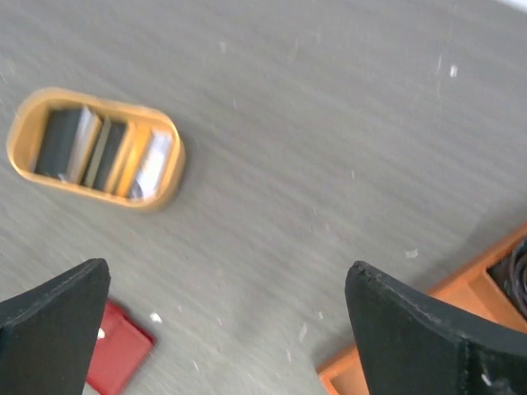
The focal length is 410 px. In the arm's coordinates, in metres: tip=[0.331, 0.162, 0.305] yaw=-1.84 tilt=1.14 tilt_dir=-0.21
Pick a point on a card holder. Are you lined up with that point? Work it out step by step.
Card holder: at (116, 352)
Spot straight below the gripper: (259, 309)
Offset right in the image: about -0.144 m
Offset up in the image: about -0.043 m
Image right, in the arm's axes = (cos(yaw), sin(yaw)) = (cos(-1.84), sin(-1.84)) = (-0.266, -0.964)
Image up, in the arm's axes = (-sin(yaw), cos(yaw)) = (0.964, -0.266)
Move = offset right * image right + offset up * image up = -0.144 * (-0.266, -0.964) + (-0.043) * (0.964, -0.266) = (-0.003, 0.150) m
Goal = tip + move = (0.331, 0.162) + (-0.003, 0.150) = (0.328, 0.312) m
Distance to move = sqrt((-0.003)^2 + 0.150^2) = 0.150 m
Lined up (within 0.02 m)? 0.150 >= 0.02, so no
